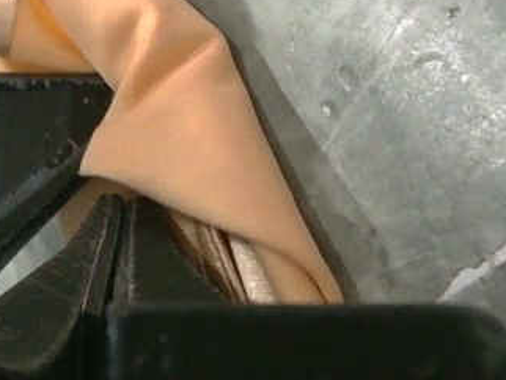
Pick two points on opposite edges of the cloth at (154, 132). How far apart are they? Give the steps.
True size ≈ 3.3 cm
Edge pixels: (105, 178), (234, 59)
Size in the image = √((234 − 105)² + (178 − 59)²) = 176 px
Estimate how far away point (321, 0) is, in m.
0.117
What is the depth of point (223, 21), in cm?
13.9
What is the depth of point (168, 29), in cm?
13.4
